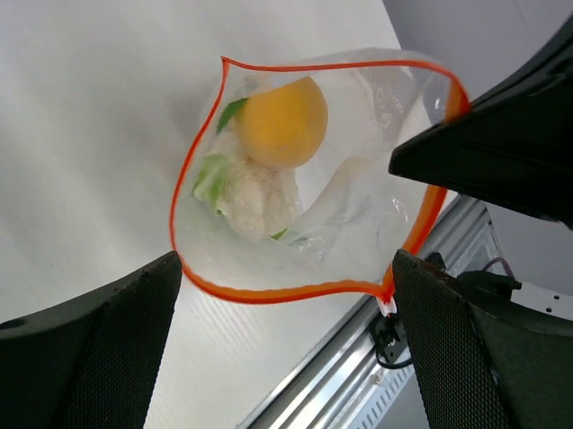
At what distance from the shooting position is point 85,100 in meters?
0.307

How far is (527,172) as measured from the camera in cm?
15.6

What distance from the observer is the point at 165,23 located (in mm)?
359

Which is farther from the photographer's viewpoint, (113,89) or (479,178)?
(113,89)

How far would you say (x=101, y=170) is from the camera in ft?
1.014

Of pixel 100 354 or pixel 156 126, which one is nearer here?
pixel 100 354

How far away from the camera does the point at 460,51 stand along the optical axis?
1.949 feet

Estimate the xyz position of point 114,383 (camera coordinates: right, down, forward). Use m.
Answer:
(-0.046, 0.045, 0.094)

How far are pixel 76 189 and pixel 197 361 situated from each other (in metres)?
0.191

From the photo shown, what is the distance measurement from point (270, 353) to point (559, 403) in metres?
0.355

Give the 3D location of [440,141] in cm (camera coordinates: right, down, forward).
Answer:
(7.4, -3.5, 16.9)

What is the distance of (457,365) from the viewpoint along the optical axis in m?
0.093

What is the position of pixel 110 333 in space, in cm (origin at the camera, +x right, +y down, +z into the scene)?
(-4.6, 3.1, 9.1)

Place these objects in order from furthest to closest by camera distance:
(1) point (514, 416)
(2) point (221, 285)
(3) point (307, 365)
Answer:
(3) point (307, 365) > (2) point (221, 285) > (1) point (514, 416)

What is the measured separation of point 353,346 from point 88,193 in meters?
0.359

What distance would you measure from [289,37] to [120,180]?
288 mm

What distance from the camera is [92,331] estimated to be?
83mm

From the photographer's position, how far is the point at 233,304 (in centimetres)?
36.8

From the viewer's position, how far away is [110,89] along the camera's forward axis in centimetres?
32.1

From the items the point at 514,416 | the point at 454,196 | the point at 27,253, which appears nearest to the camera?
the point at 514,416

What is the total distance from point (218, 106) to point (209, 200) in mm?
106

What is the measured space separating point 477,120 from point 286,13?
38.3 cm
